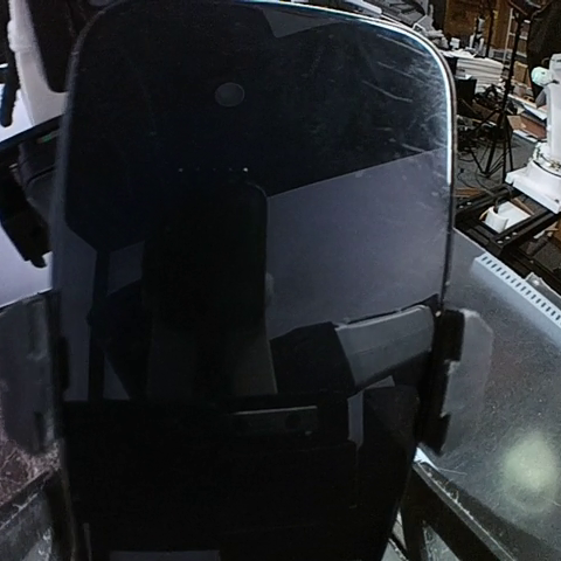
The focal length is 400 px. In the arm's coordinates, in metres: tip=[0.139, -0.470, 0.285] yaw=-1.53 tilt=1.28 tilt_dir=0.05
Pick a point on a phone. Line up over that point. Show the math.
Phone: pixel (250, 234)
Spot straight below the gripper: (238, 494)
Error right in the picture: about 0.005 m
Error up in the picture: about 0.021 m
Picture right, in the arm's axes = (cos(yaw), sin(yaw)) = (cos(-1.53), sin(-1.53)) = (0.041, -0.999)
Picture up, in the arm's axes = (-sin(yaw), cos(yaw)) = (0.999, 0.041)
Move = error right * picture right + error up * picture up = 0.005 * (0.041, -0.999) + 0.021 * (0.999, 0.041) = (0.021, -0.004) m
Goal = tip + move = (0.139, -0.470) + (0.021, -0.004) = (0.160, -0.474) m
Length of the move = sqrt(0.021^2 + (-0.004)^2) = 0.021 m
Already lined up (within 0.02 m)? 0.021 >= 0.02, so no
